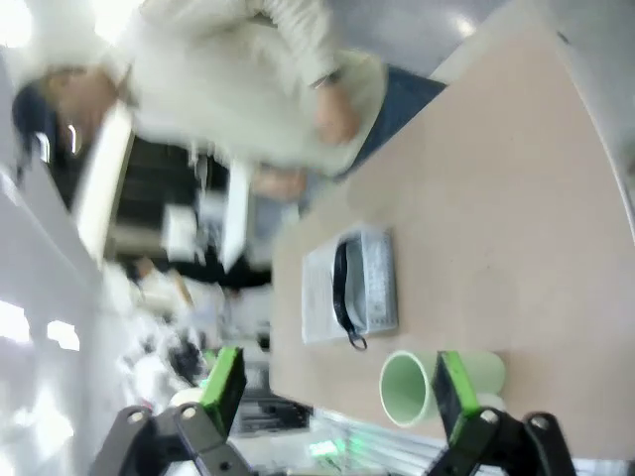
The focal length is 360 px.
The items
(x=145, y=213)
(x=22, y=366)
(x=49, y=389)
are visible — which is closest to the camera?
(x=22, y=366)

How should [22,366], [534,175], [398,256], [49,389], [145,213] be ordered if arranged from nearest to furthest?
[534,175] → [398,256] → [22,366] → [49,389] → [145,213]

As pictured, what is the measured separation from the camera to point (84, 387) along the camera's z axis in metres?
4.169

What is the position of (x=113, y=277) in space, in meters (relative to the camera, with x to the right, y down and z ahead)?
(-3.339, 0.513, 5.230)

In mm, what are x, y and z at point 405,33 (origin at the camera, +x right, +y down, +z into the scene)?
(574, -1392, 2022)

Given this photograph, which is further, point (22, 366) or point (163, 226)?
point (163, 226)

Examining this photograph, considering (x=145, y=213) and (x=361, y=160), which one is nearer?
(x=361, y=160)

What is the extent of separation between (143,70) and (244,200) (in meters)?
1.399

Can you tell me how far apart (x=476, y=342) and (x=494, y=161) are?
0.877 feet

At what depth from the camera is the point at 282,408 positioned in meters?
2.656

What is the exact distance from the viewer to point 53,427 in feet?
8.994

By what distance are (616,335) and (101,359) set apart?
19.511 ft

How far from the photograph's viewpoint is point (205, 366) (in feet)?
3.370

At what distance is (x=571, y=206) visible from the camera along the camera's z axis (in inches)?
14.11

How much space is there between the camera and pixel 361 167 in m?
0.836

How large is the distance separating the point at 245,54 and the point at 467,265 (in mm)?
582

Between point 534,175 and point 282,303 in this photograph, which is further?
point 282,303

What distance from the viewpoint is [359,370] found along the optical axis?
0.745m

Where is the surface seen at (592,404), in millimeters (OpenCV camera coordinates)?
(311, 179, 291)

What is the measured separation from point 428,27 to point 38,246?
3.643m

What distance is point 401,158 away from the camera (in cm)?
69.7

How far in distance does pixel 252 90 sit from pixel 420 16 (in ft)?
5.915

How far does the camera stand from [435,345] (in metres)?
0.553
